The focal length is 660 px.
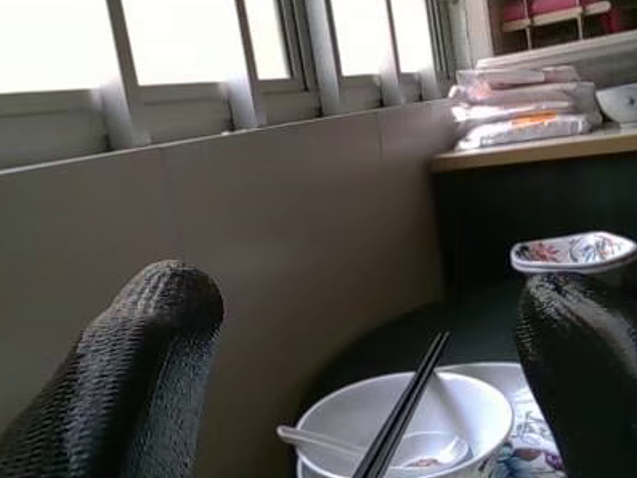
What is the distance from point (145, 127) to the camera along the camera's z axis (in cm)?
54.9

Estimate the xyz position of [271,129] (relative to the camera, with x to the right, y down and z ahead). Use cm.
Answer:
(-4.3, -10.4, 61.9)

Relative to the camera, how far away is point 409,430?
16.93 inches

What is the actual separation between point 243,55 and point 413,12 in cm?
48.5

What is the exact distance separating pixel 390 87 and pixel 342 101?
149 millimetres

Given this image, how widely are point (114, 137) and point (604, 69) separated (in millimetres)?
787

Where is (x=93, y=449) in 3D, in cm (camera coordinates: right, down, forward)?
(-2.1, 2.0, 6.3)

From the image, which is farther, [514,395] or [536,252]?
[536,252]

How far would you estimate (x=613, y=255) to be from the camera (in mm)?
717

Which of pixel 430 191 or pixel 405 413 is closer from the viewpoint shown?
pixel 405 413

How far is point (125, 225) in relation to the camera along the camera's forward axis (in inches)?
17.89

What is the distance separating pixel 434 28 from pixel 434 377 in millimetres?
840

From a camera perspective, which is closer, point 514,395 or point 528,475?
point 528,475

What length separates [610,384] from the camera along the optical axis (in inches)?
2.94

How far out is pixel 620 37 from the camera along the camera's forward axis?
100.1 cm

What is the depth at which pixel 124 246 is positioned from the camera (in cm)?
45.2

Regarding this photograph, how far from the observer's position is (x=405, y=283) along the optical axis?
2.774 ft
